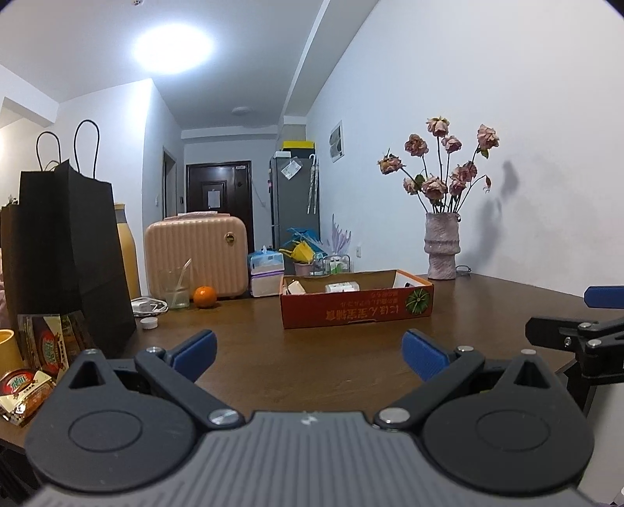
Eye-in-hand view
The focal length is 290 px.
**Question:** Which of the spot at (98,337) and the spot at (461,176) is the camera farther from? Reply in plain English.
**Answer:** The spot at (461,176) is further away.

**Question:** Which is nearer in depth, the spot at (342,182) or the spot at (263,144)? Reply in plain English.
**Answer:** Should be the spot at (342,182).

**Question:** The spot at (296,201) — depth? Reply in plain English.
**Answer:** 343.7 centimetres or so.

